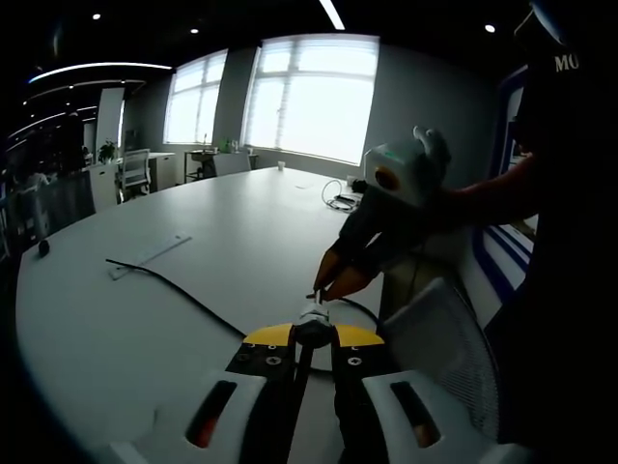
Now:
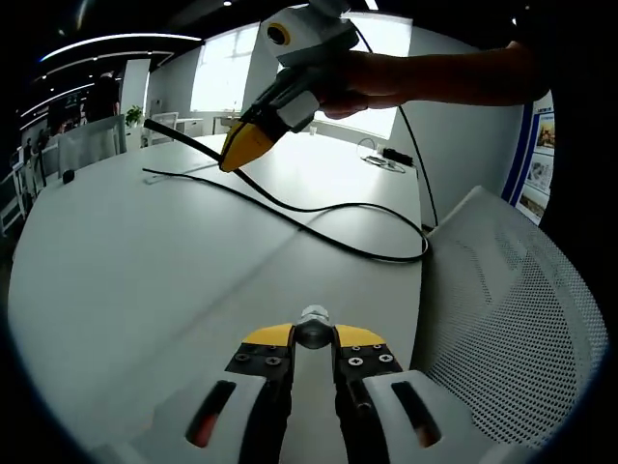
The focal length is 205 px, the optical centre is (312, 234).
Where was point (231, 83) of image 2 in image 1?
[201, 114]
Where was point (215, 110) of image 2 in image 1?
[187, 143]
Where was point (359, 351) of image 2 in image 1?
on the gripper
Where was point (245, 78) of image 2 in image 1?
[214, 109]
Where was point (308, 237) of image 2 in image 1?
hidden
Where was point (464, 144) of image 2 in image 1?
hidden
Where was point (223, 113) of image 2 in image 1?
[194, 146]
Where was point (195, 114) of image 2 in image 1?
[167, 147]
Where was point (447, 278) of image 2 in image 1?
hidden
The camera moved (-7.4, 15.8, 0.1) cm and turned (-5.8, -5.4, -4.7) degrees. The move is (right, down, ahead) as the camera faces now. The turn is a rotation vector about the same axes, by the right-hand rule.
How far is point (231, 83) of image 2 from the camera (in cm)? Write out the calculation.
Same point in image 1: (201, 114)
Lens distortion: too large to triangulate
Estimated depth ~ 279.3 cm
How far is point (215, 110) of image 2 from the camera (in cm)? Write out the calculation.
Same point in image 1: (187, 143)
Lens distortion: too large to triangulate
Estimated depth ~ 316.9 cm
